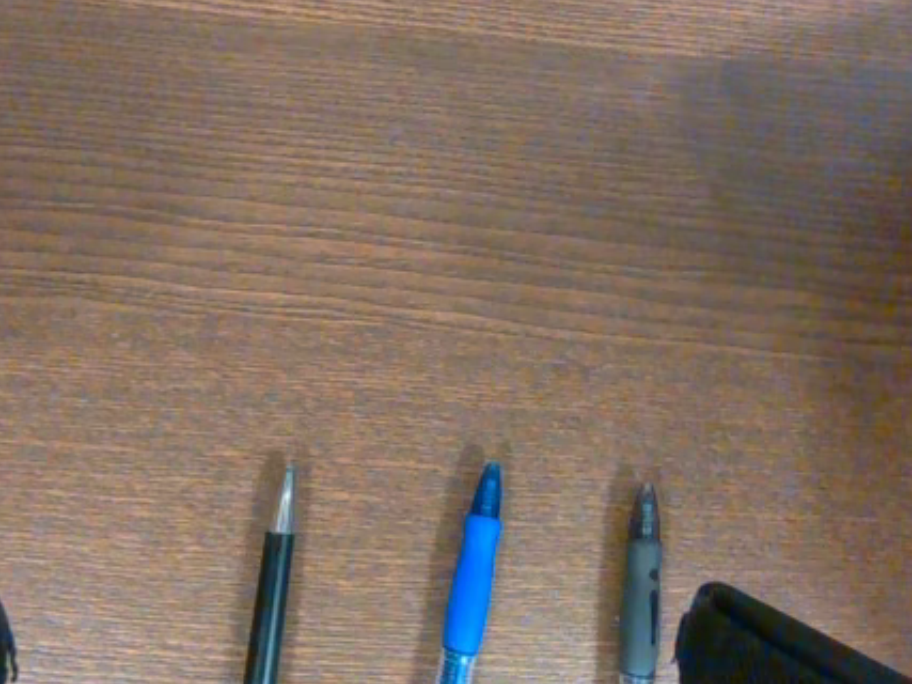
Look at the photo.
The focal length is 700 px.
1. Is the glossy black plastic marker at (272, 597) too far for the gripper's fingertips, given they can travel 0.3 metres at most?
no
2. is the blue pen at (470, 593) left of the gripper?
no
